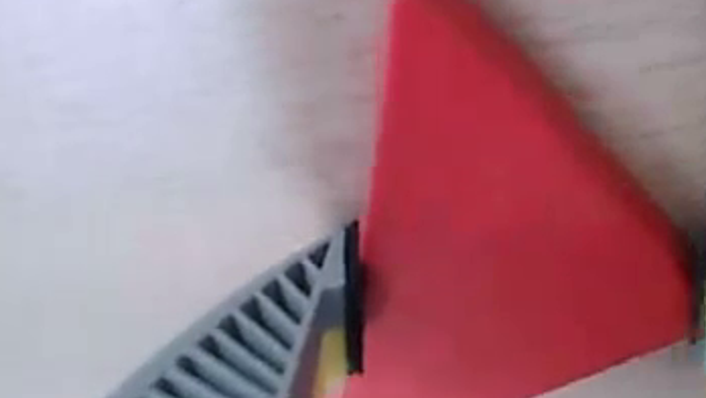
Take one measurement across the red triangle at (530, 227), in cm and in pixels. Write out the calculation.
Real size: about 4.3 cm
Edges: (368, 203), (693, 252)
Size in the image = sqrt((693 - 368)^2 + (252 - 203)^2) = 329 px
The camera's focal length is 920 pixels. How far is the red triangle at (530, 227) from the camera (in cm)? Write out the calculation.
Distance = focal length * real size / size in the image = 920 * 4.3 / 329 = 12.0 cm
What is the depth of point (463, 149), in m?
0.10
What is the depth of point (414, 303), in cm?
12.2
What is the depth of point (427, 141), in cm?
10.3
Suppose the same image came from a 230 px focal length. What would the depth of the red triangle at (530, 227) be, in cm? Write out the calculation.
Distance = focal length * real size / size in the image = 230 * 4.3 / 329 = 3.0 cm
